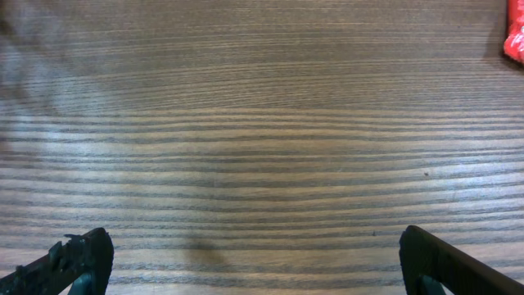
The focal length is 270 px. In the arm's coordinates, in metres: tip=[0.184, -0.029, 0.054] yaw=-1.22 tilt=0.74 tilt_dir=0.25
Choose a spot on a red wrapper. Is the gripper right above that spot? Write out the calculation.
Red wrapper: at (510, 45)
Going straight down, the gripper lands at: (251, 234)
Gap right in the image ≈ 0.212 m
Gap up in the image ≈ 0.150 m
Image right, in the arm's axes = (cos(yaw), sin(yaw)) = (cos(-1.22), sin(-1.22)) = (0.344, -0.939)
Image up, in the arm's axes = (-sin(yaw), cos(yaw)) = (0.939, 0.344)
Move = gap right × image right + gap up × image up = 0.212 × (0.344, -0.939) + 0.150 × (0.939, 0.344) = (0.214, -0.147) m
Goal = tip + move = (0.184, -0.029) + (0.214, -0.147) = (0.398, -0.176) m
Length of the move = √(0.214² + (-0.147)²) = 0.260 m
Lined up (within 0.02 m)? 0.260 ≥ 0.02, so no
